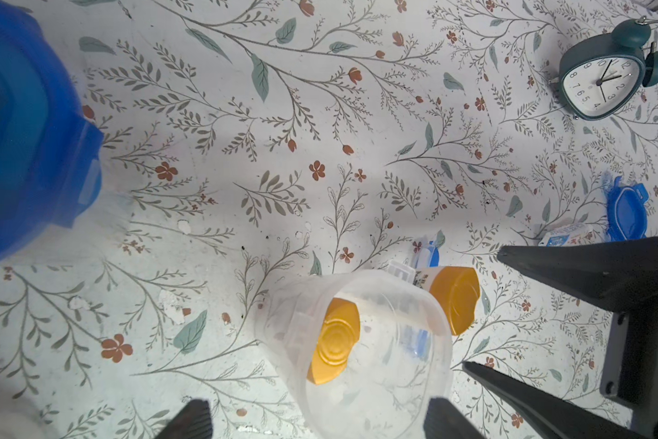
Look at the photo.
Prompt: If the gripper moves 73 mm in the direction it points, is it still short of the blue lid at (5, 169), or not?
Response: no

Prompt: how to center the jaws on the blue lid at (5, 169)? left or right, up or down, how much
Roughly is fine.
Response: 98 mm to the left and 64 mm up.

